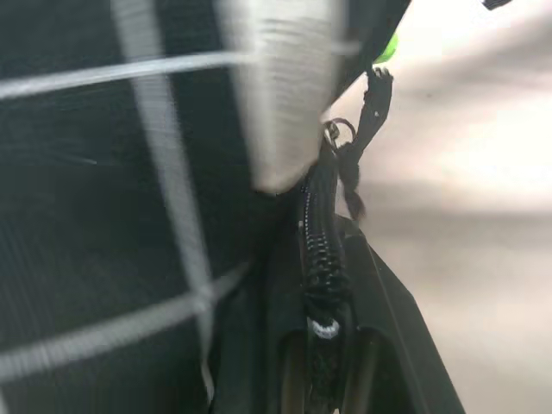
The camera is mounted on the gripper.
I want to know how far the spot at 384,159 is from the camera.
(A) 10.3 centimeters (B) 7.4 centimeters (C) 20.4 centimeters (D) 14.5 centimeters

C

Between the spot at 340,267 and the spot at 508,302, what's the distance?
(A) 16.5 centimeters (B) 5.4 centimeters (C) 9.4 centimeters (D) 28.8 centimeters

C

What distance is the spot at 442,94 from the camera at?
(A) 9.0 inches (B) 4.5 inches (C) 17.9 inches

A

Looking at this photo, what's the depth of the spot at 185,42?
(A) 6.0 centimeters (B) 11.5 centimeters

A

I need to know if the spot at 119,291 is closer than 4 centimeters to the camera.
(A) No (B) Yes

A

